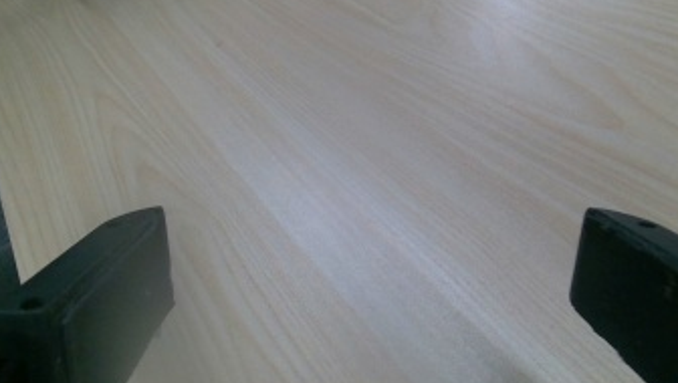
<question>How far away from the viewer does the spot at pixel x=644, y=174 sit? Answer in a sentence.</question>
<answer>The range from the camera to the spot at pixel x=644, y=174 is 6 in.</answer>
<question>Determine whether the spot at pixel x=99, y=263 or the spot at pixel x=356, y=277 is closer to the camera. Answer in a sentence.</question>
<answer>Of the spot at pixel x=99, y=263 and the spot at pixel x=356, y=277, the one in front from the camera's view is the spot at pixel x=99, y=263.</answer>
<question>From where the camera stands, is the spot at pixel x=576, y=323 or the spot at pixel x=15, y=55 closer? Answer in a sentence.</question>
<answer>Looking at the spot at pixel x=576, y=323 and the spot at pixel x=15, y=55, what sits nearer the lens is the spot at pixel x=576, y=323.</answer>
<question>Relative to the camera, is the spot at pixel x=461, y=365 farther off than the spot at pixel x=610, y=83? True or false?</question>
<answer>False.</answer>
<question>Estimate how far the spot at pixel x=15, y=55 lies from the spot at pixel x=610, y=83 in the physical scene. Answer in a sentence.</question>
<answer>The 3D distance between the spot at pixel x=610, y=83 and the spot at pixel x=15, y=55 comes to 15 in.</answer>
